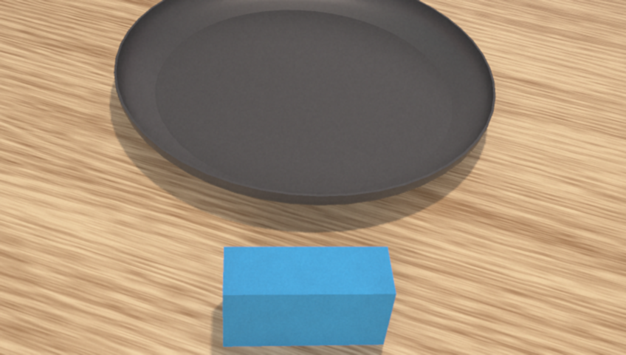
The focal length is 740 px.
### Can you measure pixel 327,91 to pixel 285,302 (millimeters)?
191 mm.

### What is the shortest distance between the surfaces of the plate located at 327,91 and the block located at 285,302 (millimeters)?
45 mm.

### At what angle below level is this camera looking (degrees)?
43 degrees.

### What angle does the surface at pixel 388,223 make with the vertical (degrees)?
90 degrees.

